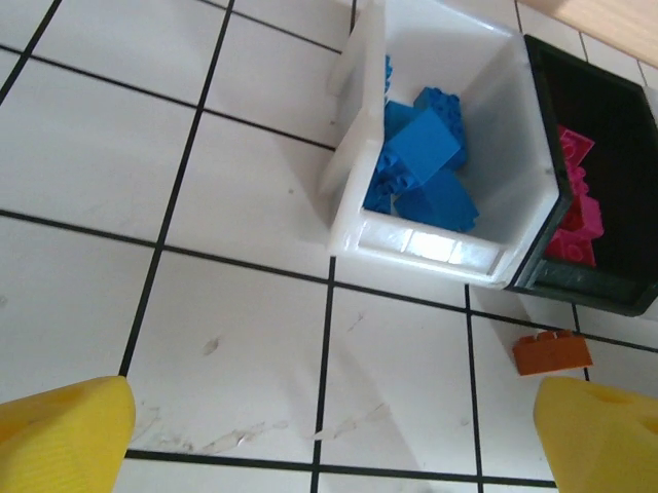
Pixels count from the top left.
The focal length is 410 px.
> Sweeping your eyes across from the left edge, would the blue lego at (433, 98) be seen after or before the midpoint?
after
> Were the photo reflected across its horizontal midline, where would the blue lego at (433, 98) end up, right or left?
right
